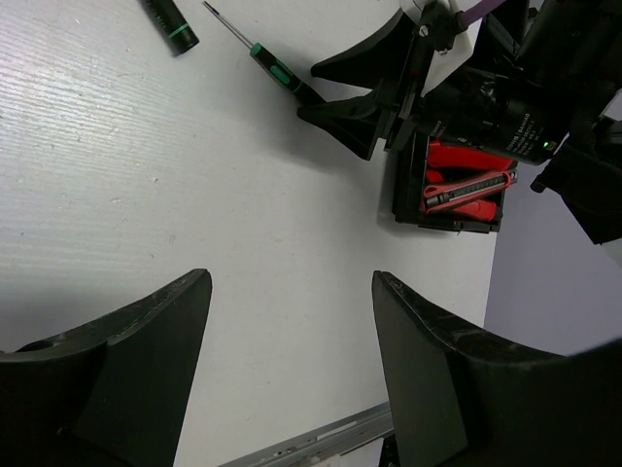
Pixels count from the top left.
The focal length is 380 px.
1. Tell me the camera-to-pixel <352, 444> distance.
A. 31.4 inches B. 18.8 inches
B
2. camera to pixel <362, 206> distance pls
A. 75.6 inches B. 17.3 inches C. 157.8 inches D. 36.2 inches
B
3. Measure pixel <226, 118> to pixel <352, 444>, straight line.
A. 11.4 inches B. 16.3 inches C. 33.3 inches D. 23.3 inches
B
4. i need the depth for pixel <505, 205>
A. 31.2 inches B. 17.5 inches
A
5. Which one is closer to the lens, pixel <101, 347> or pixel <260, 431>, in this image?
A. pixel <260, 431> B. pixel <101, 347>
B
